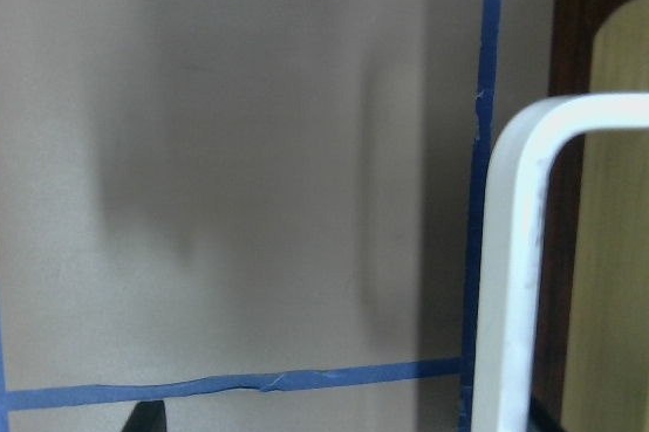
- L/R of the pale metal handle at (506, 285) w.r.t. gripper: Right.
